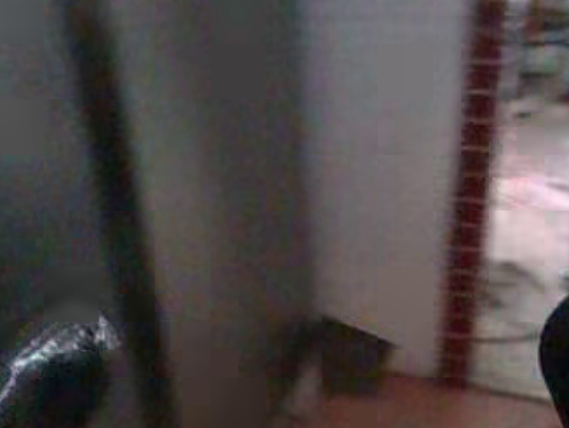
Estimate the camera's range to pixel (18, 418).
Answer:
Roughly 7.2 centimeters.
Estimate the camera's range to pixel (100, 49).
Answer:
Roughly 74.9 centimeters.
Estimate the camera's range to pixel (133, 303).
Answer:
Roughly 85.5 centimeters.
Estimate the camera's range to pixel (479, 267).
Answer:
Roughly 137.0 centimeters.
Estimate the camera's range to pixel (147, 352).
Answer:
Roughly 87.4 centimeters.
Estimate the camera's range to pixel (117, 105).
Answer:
Roughly 77.1 centimeters.
